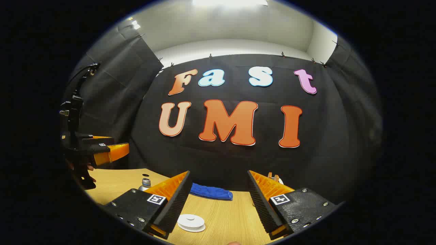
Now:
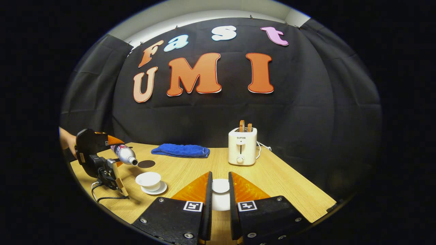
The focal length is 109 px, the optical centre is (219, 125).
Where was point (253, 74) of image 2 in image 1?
[285, 128]
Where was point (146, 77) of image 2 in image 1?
[177, 111]
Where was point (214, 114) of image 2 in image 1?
[243, 163]
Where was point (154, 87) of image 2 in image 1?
[184, 124]
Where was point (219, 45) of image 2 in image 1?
[256, 92]
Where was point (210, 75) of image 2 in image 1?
[246, 127]
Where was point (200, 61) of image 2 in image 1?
[237, 109]
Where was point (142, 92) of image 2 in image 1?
[170, 125]
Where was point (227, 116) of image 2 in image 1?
[255, 167]
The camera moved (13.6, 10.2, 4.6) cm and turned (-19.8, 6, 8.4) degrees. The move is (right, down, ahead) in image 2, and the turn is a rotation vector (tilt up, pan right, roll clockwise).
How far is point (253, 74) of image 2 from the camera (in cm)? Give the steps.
Same point in image 1: (285, 128)
Lens distortion: too large to triangulate
Depth by eye ≈ 55.3 cm
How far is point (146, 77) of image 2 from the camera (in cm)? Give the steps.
Same point in image 1: (177, 111)
Lens distortion: too large to triangulate
Depth by eye ≈ 68.6 cm
